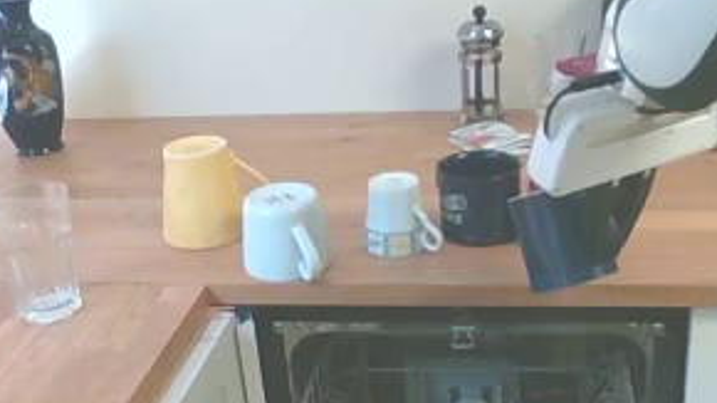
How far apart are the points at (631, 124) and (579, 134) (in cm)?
5.9
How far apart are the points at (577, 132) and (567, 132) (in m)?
0.008
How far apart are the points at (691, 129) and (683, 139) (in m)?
0.01
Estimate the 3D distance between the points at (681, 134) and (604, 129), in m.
0.09
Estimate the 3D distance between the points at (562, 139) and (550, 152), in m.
0.02
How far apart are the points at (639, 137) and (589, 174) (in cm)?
5.3
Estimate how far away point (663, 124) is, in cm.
81.8
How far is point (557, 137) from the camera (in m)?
0.77
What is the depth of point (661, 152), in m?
0.83
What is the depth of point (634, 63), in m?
0.64
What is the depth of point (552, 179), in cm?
78.0
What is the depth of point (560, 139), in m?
0.77
